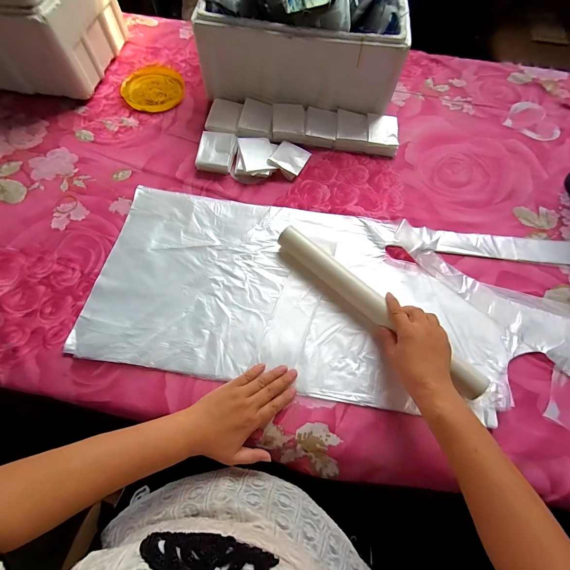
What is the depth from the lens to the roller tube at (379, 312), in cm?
43.8
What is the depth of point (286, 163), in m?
0.585
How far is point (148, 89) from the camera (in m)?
0.664
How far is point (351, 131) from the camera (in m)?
0.613
